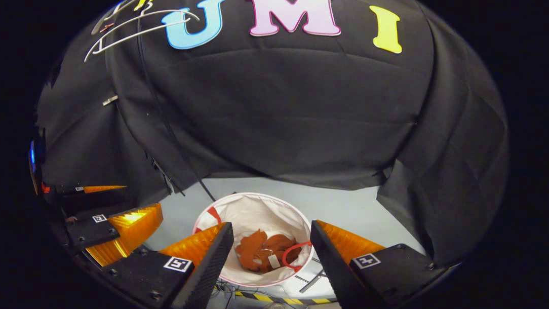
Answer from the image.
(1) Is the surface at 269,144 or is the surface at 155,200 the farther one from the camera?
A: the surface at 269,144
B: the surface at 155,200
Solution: B
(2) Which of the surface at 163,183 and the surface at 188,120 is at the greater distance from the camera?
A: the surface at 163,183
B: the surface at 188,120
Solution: A
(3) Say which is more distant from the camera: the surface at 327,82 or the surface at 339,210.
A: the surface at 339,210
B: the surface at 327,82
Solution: A
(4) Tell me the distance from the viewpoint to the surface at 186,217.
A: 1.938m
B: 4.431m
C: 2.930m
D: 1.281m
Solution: D
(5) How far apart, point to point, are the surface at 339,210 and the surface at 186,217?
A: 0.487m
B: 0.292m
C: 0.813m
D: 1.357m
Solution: D
